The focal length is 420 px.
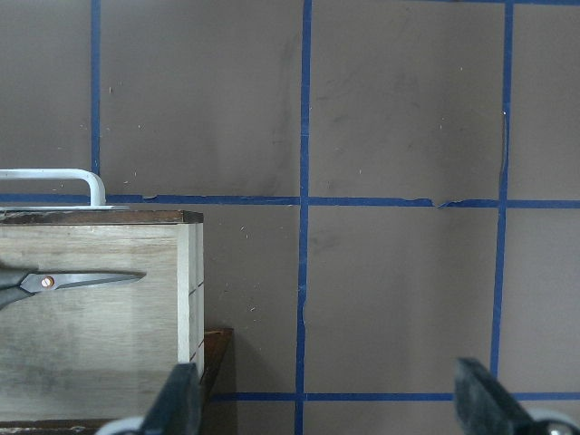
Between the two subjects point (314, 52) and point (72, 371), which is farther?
point (314, 52)

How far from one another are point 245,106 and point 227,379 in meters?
0.323

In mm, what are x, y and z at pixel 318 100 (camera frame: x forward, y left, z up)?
(485, -31, 137)

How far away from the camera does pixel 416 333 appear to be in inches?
19.91

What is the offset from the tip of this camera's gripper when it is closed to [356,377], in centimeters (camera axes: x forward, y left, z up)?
(34.7, -6.7, -13.3)

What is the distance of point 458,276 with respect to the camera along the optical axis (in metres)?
0.502

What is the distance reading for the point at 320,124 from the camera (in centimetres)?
48.7

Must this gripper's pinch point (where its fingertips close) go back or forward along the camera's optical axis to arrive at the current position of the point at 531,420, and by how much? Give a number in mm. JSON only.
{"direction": "back", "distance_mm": 50}

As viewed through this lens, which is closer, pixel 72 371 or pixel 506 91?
pixel 72 371

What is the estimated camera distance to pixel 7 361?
1.212 ft

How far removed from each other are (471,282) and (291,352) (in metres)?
0.232

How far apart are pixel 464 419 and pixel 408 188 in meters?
0.379

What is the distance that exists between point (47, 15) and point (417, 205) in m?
0.474

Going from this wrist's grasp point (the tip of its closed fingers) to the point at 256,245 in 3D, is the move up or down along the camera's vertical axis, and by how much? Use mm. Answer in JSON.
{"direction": "up", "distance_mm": 27}

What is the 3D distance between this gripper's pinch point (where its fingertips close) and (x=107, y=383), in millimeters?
287

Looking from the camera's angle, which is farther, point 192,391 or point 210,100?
point 210,100

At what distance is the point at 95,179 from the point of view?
0.344 metres

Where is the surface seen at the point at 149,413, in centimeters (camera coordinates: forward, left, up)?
(11.4, 3.8, -5.3)

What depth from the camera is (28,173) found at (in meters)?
0.342

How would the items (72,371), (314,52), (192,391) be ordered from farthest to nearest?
(314,52), (72,371), (192,391)

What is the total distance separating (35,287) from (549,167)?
0.558m

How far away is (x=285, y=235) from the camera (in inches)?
19.45

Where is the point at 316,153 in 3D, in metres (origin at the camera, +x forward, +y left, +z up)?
(0.489, -0.030, 0.076)

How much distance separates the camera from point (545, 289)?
0.506 m

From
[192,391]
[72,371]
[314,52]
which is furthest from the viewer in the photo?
[314,52]

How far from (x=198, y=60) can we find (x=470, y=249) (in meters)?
0.387

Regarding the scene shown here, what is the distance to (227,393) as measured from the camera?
19.86 inches
